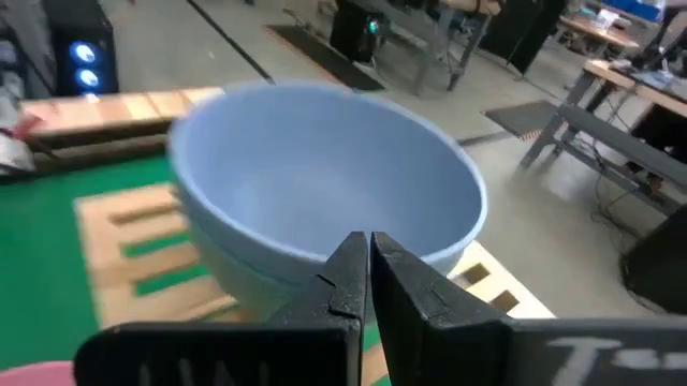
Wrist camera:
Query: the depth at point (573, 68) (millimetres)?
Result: 5118
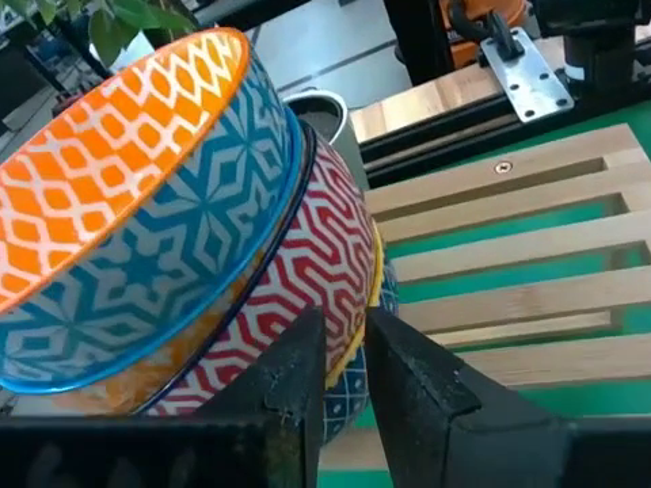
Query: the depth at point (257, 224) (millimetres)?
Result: 102
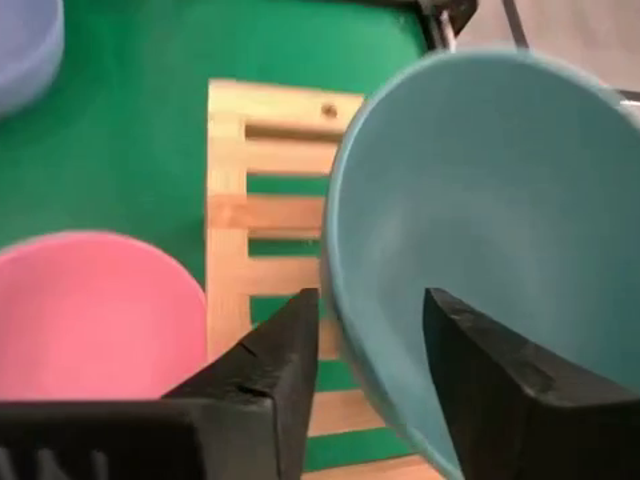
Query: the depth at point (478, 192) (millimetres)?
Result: 184
